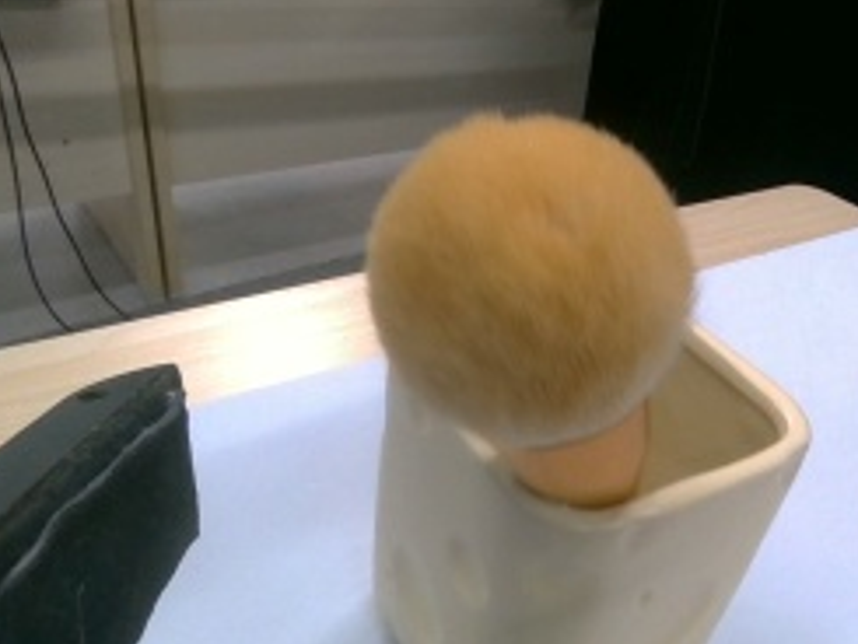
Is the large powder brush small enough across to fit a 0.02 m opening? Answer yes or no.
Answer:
No
